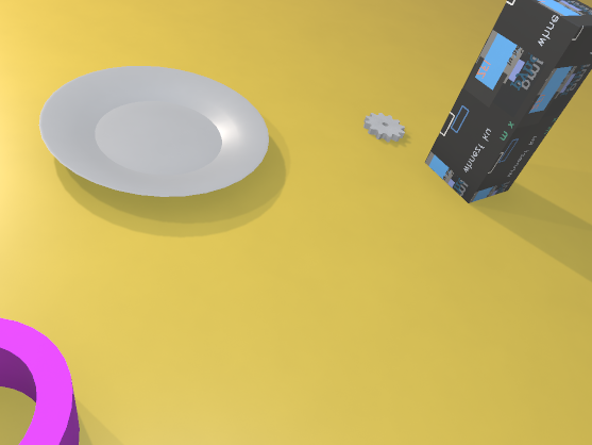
the box at (518,89) depth estimate: 18 inches
depth of the spot at (145,88): 21 inches
estimated depth of the gear at (384,127): 23 inches
range to the plate at (153,131): 19 inches
depth excess of the spot at (168,48) over the spot at (590,38): 8 inches
distance from the plate at (153,131) to the gear at (384,127): 11 inches
estimated depth of the spot at (74,38): 23 inches
